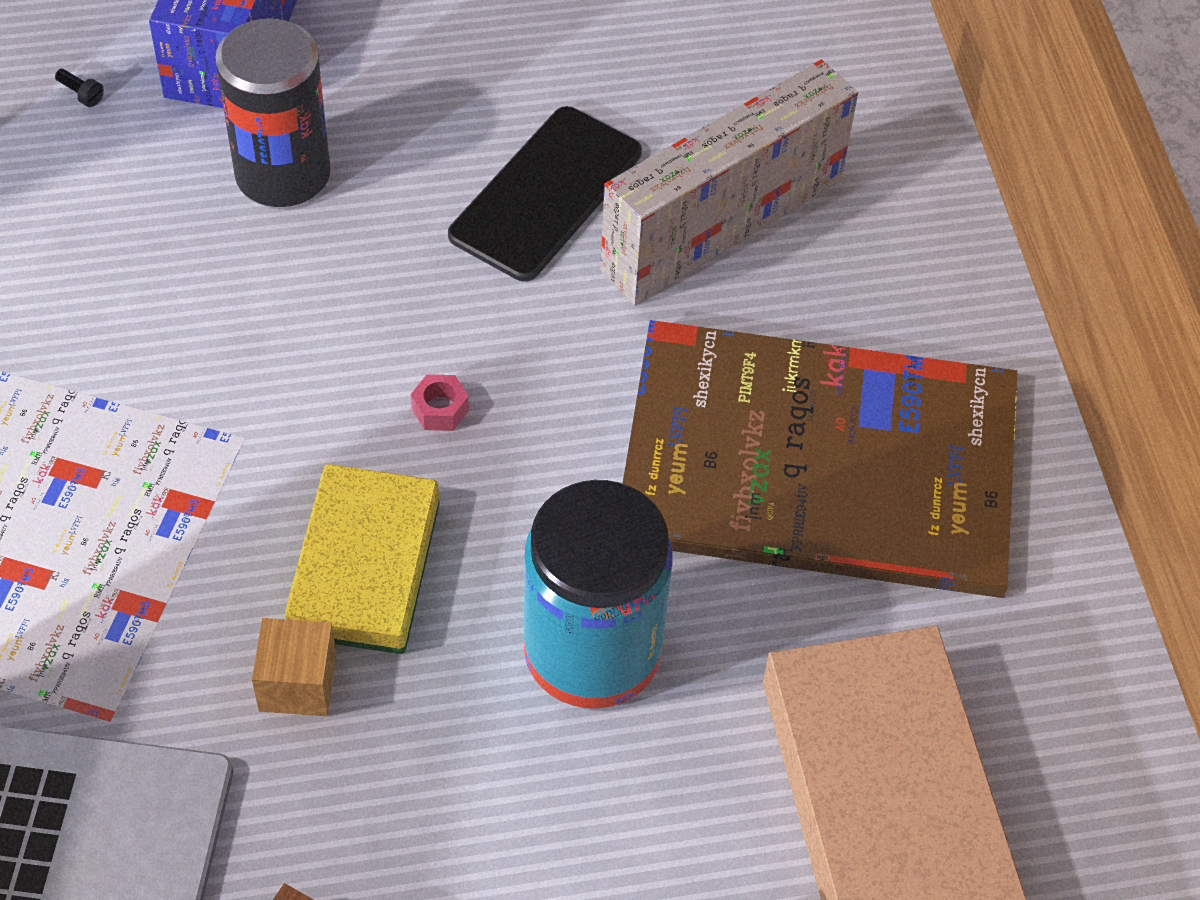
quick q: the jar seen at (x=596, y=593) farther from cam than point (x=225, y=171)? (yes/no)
No
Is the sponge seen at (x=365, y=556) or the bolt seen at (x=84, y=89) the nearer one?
The sponge
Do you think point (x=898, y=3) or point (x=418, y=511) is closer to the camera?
Point (x=418, y=511)
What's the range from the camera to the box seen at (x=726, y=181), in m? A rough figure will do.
About 1.4 m
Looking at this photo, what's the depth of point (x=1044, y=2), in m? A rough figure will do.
About 1.4 m
